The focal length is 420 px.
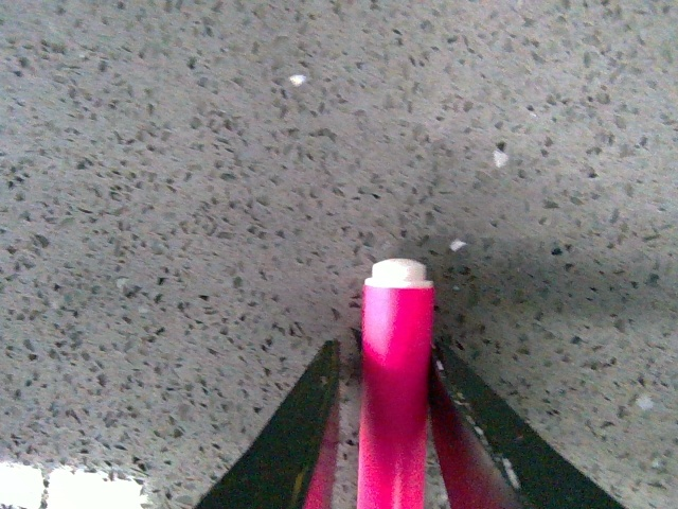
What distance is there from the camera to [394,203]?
4.03 inches

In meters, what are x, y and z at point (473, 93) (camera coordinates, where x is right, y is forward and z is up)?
(0.032, 0.101, 0.040)

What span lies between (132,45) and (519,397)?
13.0 cm

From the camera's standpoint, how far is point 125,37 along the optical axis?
106mm

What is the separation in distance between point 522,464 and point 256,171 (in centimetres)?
8.2

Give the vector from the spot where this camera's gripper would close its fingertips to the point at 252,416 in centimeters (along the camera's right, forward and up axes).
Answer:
(-2.9, 0.4, -1.6)

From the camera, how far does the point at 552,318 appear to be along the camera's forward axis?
10.1 centimetres

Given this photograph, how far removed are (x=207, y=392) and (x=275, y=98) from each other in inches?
2.97

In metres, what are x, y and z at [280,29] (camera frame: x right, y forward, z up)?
(-0.015, 0.104, 0.057)

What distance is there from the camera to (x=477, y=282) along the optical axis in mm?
101

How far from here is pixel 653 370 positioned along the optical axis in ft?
0.327

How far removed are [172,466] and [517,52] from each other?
133mm

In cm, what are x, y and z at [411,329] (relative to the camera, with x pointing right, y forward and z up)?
(1.5, 8.7, -1.4)

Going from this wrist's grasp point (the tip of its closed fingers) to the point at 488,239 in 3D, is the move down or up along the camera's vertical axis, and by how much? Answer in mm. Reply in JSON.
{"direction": "up", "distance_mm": 27}

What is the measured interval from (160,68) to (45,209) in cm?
4.7

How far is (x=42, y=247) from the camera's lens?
10.8 centimetres

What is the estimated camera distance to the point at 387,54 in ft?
0.336

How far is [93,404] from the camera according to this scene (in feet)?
0.351

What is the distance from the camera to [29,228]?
108 millimetres

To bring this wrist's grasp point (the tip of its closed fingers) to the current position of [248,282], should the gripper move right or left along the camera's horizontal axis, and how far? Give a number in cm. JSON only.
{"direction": "left", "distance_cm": 3.0}

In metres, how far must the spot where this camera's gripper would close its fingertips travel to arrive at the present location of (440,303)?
0.020

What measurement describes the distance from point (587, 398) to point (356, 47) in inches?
4.01
